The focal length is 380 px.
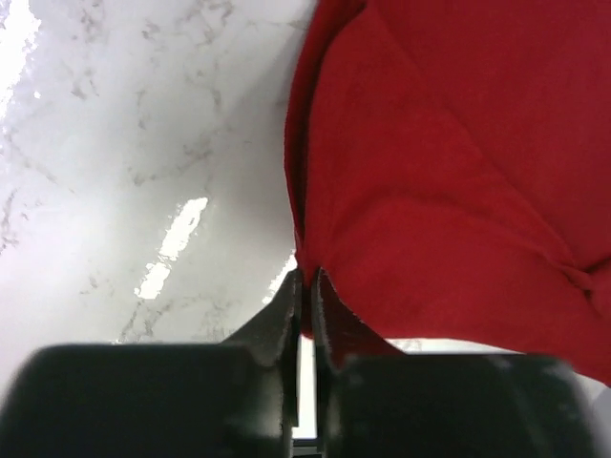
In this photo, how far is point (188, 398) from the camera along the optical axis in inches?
1.22

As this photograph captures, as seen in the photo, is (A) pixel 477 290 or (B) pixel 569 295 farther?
(B) pixel 569 295

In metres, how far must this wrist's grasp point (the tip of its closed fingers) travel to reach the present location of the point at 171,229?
0.072

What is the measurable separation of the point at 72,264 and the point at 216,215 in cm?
6.6

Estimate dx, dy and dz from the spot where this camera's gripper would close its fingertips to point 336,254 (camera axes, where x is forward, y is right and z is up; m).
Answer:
(0.068, 0.016, 0.005)

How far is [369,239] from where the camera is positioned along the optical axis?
0.227 metres

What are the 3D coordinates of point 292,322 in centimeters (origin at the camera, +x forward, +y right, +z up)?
(9.2, -0.5, -2.2)

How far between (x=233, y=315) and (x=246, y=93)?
0.399ft

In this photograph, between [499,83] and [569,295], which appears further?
[569,295]

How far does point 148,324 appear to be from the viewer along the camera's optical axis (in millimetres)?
193

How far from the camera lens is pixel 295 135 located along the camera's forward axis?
177 millimetres

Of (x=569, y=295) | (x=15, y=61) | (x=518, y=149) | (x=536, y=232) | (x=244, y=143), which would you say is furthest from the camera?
(x=569, y=295)

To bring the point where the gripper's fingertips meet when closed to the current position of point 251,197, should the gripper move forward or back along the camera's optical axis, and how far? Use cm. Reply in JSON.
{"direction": "forward", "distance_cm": 3.9}

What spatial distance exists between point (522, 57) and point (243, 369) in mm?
261

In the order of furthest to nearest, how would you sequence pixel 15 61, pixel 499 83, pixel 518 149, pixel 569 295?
1. pixel 569 295
2. pixel 518 149
3. pixel 499 83
4. pixel 15 61

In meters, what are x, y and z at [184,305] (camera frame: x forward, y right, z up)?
(0.198, -0.067, -0.040)

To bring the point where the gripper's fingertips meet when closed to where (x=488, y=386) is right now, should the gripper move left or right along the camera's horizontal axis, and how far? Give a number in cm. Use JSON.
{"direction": "right", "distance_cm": 1.7}

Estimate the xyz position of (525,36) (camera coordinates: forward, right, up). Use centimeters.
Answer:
(21.9, 12.7, 11.5)

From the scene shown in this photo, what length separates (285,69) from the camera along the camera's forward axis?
0.550 ft

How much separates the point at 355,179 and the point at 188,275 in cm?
10.1

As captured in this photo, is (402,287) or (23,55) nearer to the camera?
(23,55)

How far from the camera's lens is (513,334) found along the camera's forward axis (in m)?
0.342

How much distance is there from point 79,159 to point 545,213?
12.50 inches

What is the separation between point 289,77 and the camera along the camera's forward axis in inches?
6.71

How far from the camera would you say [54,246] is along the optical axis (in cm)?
15.6

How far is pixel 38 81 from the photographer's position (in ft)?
0.428

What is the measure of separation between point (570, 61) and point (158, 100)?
0.258 m
